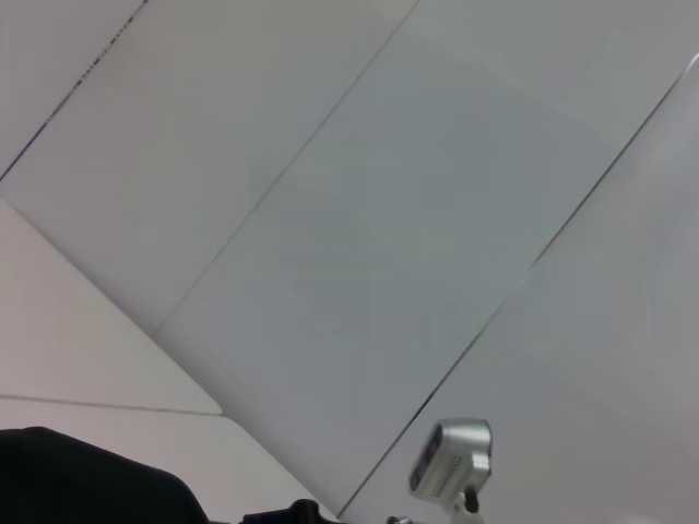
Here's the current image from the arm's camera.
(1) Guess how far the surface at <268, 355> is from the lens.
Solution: 93.0cm.
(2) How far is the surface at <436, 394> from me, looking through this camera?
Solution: 86.1cm.
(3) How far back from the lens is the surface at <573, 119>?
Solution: 88.5cm.
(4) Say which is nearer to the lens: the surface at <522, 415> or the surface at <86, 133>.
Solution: The surface at <522, 415>.
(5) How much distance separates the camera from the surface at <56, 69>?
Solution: 104.1cm.
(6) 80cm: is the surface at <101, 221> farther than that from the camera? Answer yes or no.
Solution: Yes.
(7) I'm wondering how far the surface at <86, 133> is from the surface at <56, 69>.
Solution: 10.6cm.
